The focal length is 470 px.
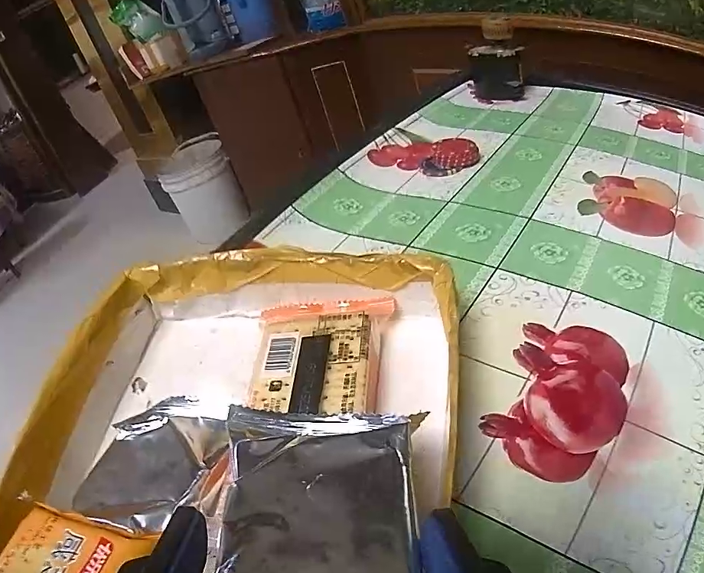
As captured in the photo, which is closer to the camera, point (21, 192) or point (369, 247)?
point (369, 247)

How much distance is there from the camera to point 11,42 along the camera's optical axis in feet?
8.155

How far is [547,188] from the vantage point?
1.072 ft

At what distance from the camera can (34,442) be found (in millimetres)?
181

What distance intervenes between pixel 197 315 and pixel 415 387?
0.136 metres

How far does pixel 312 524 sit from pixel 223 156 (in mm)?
1849

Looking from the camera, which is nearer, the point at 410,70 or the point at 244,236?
the point at 244,236

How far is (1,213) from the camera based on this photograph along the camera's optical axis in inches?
96.27

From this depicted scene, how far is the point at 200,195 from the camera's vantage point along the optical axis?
181.3 cm

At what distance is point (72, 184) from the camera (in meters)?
3.168

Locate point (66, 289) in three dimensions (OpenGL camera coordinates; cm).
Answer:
(-142.7, 5.3, -207.8)

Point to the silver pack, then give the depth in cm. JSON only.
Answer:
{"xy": [321, 512], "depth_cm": 12.3}

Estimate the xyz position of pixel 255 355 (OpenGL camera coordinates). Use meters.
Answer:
(-0.050, -0.035, -0.241)

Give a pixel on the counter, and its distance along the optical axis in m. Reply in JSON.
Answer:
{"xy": [681, 343], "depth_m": 0.199}

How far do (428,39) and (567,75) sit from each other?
0.766 m

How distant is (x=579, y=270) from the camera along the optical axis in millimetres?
253

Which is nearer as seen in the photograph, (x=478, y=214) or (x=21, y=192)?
(x=478, y=214)

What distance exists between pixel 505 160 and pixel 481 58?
0.179 meters

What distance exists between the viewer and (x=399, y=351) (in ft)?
0.741
